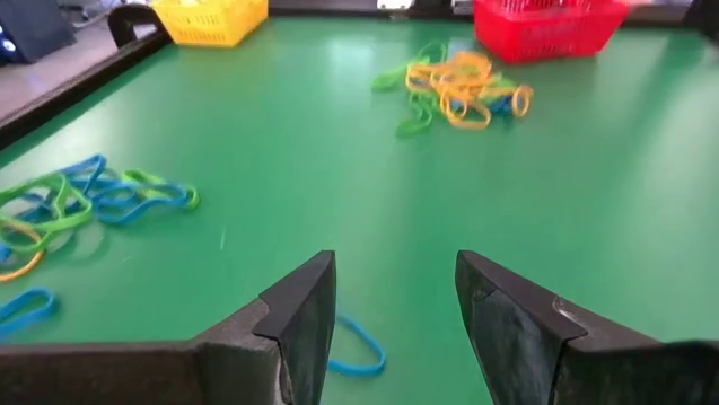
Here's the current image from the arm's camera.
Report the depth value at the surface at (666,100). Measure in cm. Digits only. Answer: 36
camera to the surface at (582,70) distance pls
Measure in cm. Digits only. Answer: 41
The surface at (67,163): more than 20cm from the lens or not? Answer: Yes
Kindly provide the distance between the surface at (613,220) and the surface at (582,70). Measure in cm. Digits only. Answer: 25
